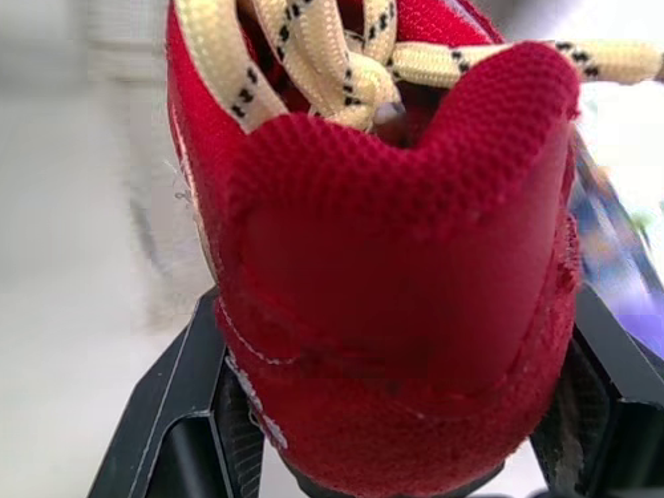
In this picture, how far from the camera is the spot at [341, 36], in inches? Close to 2.4 in.
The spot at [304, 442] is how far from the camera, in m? 0.067 m from the camera.
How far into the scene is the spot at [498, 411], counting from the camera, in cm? I'd say 6.1 cm.
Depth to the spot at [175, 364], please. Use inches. That's 2.8 in.
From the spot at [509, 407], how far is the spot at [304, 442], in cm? Just about 2.7 cm.
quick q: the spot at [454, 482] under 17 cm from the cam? yep
